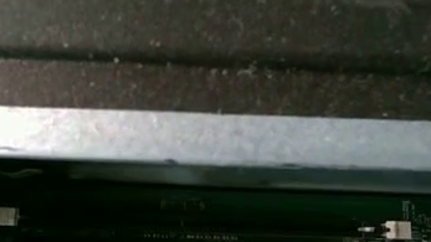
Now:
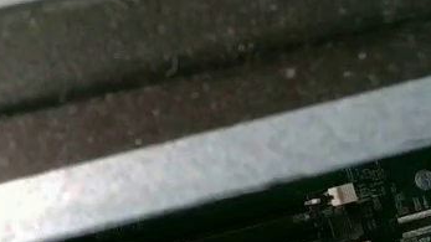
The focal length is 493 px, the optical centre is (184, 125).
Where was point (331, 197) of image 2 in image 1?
[386, 230]
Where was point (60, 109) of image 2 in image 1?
[334, 74]
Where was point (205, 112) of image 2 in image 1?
out of view
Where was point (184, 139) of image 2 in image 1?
[418, 120]
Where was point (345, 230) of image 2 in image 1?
out of view
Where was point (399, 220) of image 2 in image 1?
out of view
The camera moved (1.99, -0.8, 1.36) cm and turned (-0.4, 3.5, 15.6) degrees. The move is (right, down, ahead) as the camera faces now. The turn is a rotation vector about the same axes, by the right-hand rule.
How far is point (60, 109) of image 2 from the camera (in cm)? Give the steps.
In image 1: (334, 74)
Lens distortion: small
Corrected for the turn = (334, 74) rotated by (0.4, -3.5, -15.6) degrees = (283, 37)
Parallax in x = 283 − 60 = 223 px
Pixels from centre = 283 − 184 = 99 px
Depth = (focal length × move right − pixels from centre × move ahead) ÷ parallax = (493 × 1.99 − 99 × 1.36) ÷ 223 = (981.07 − 134.64) ÷ 223 = 846.43 ÷ 223 = 3.8 cm
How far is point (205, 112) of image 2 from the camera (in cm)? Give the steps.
In image 1: out of view, so can't triangulate
Depth by eye ≈ 3.8 cm
